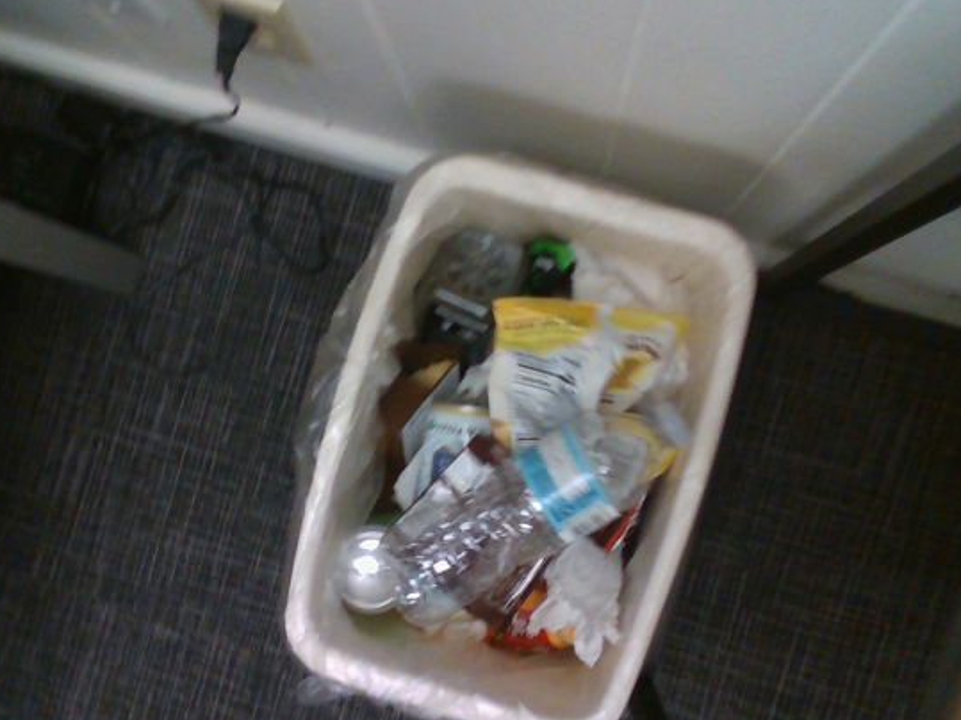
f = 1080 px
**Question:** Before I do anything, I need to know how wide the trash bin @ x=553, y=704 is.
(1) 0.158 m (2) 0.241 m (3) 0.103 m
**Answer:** 2

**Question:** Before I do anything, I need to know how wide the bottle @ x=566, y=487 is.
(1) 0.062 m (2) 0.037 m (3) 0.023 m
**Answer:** 1

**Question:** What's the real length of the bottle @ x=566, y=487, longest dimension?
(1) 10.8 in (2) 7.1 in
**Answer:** 2

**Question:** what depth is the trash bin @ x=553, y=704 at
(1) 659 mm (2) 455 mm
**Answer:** 1

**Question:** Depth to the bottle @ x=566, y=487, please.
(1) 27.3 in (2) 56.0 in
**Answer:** 1

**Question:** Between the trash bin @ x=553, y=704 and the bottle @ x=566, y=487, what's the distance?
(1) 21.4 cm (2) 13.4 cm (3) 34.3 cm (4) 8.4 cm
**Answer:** 2

